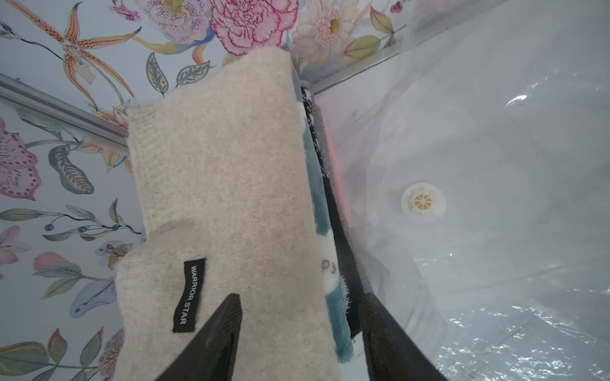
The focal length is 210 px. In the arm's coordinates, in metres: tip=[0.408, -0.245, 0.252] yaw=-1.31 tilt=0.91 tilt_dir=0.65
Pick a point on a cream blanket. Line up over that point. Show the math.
Cream blanket: pixel (224, 181)
Spot straight below the gripper: (378, 282)
Offset right in the picture ≈ -0.107 m
Offset up in the picture ≈ 0.089 m
Picture right, in the arm's axes = (cos(yaw), sin(yaw)) = (cos(-1.31), sin(-1.31)) = (0.258, -0.966)
Picture up, in the arm's axes = (-sin(yaw), cos(yaw)) = (0.966, 0.258)
Move = offset right · picture right + offset up · picture up = -0.107 · (0.258, -0.966) + 0.089 · (0.966, 0.258) = (0.058, 0.126) m
New position = tip + move = (0.408, -0.245) + (0.058, 0.126) = (0.466, -0.119) m
Distance to move = √(0.058² + 0.126²) = 0.139 m
Lined up before the move (within 0.02 m)? 0.139 ≥ 0.02, so no
